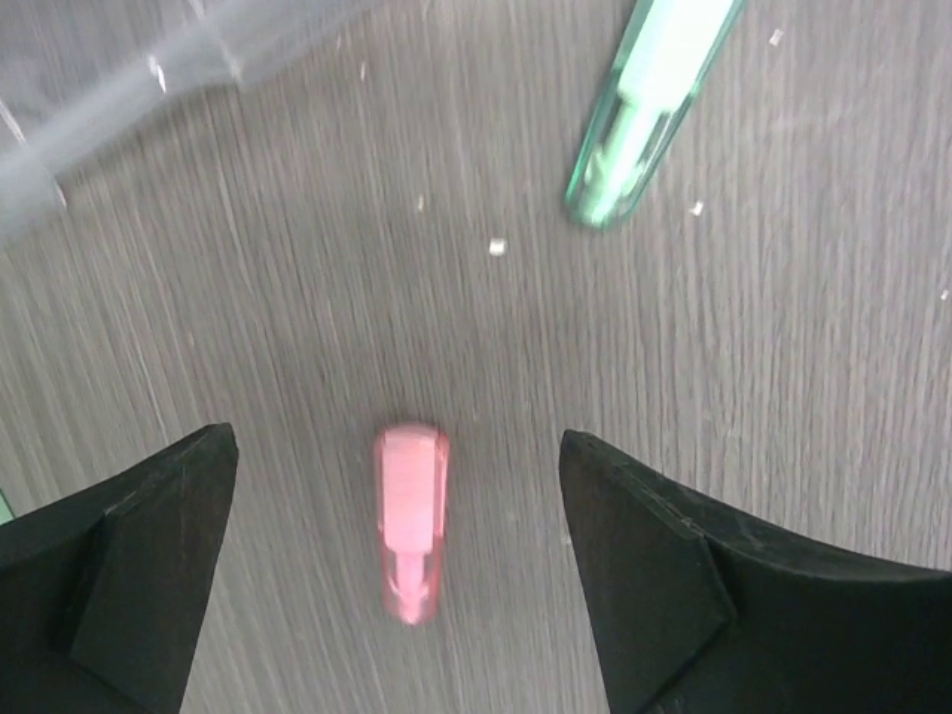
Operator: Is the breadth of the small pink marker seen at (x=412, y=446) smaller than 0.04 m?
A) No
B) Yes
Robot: B
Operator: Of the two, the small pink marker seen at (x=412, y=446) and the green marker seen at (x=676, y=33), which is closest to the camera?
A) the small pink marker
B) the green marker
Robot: B
